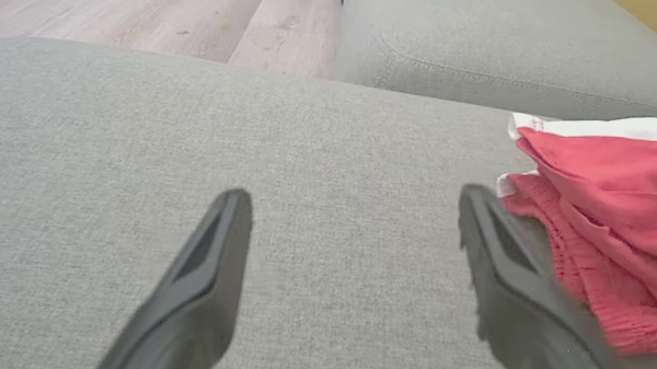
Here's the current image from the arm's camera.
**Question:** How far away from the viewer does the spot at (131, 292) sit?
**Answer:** 24.7 centimeters

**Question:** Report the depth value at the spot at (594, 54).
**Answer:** 72.6 centimeters

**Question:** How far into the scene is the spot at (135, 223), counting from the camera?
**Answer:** 28.0 centimeters

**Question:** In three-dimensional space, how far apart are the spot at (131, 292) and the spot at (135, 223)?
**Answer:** 4.5 centimeters

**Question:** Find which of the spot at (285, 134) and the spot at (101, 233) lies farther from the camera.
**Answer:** The spot at (285, 134)

